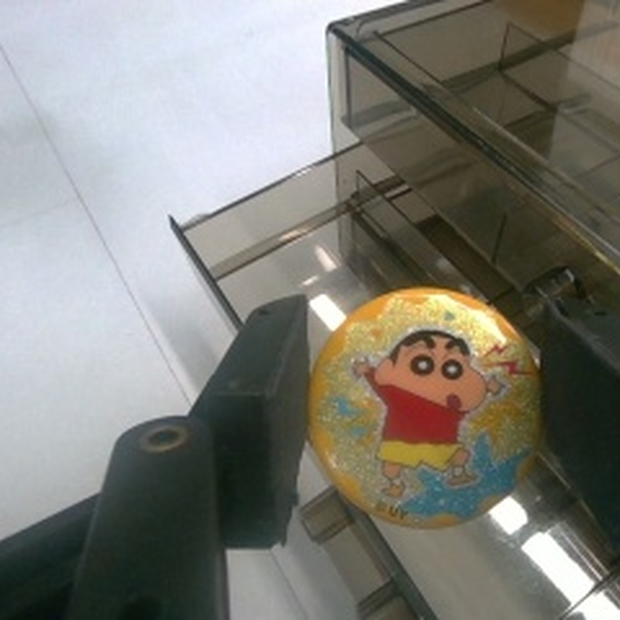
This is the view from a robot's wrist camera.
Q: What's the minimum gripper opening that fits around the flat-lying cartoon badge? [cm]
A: 3.5
